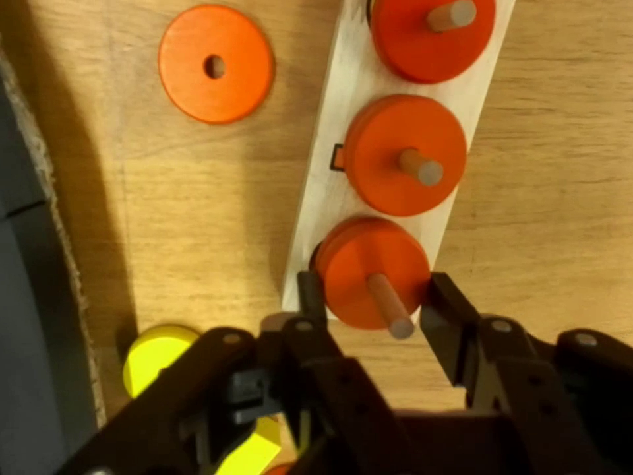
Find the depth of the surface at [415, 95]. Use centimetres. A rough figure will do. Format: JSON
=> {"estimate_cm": 15}
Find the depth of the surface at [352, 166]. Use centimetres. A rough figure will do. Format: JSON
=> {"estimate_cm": 16}
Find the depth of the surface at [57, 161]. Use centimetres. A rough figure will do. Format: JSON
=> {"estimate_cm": 17}
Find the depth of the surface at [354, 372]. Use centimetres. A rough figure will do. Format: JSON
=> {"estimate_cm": 10}
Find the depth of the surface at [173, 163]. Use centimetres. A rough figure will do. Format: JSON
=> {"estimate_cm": 18}
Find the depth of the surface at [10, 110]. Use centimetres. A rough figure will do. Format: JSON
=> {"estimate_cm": 13}
